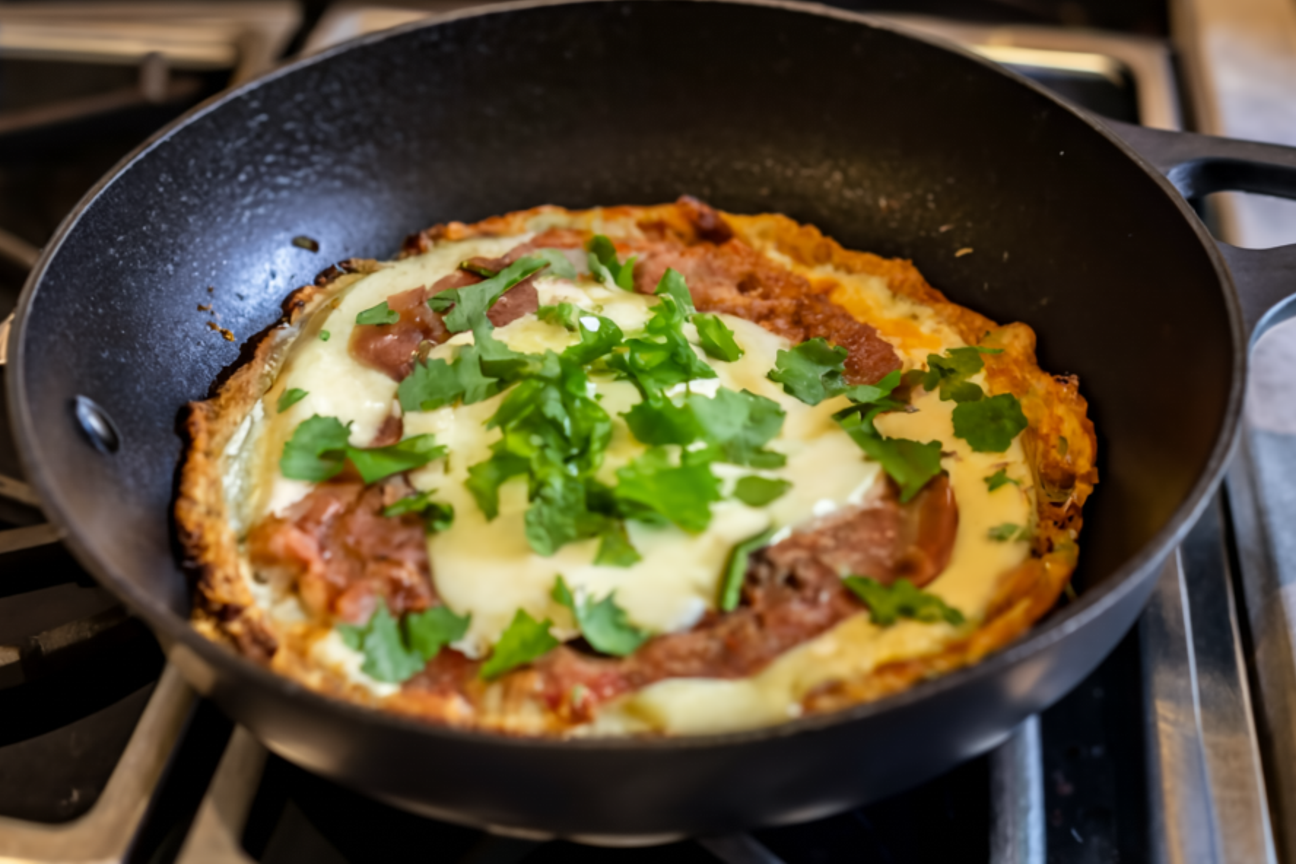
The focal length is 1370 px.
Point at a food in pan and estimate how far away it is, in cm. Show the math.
Location: (632, 476)
Edge pixels: (184, 491), (1088, 469)
Apparent size = sqrt((1088 - 184)^2 + (491 - 469)^2) = 904 px
Physical size ≈ 22.0 cm
Distance from the camera = focal length * physical size / apparent size = 1370 * 22.0 / 904 = 33.3 cm
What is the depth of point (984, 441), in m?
0.35
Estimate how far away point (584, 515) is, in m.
0.32
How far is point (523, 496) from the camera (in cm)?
32.6
